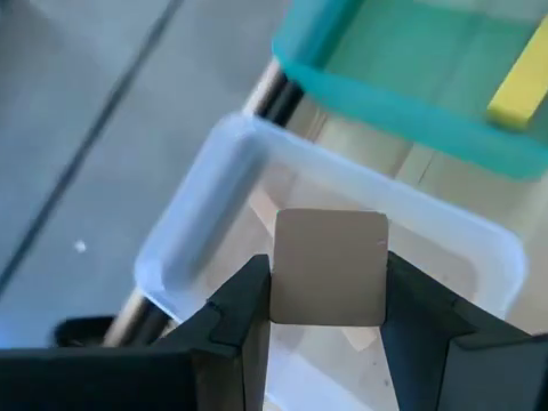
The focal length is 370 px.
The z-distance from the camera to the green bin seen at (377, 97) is 204 mm.
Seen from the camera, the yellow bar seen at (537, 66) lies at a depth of 216 mm.
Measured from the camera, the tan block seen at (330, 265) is 90 mm away.
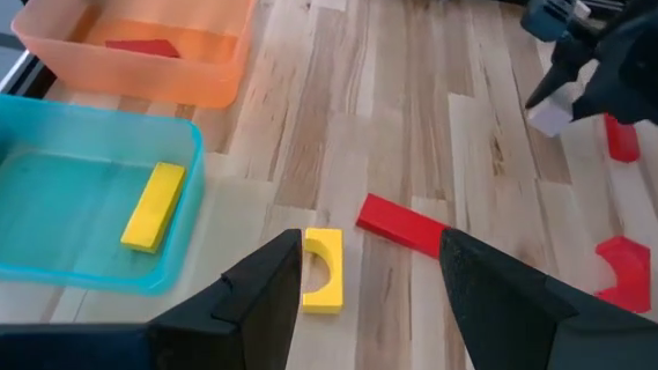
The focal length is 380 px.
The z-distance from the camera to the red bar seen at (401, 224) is 324 mm.
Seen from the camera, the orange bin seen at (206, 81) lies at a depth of 343 mm.
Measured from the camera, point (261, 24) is 448 mm away.
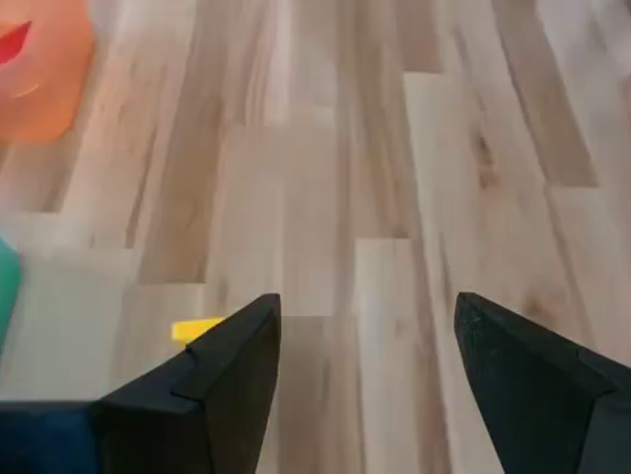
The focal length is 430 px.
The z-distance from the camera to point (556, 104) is 321 mm.
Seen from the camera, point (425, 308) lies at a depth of 245 mm.
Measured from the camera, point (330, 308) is 242 mm away.
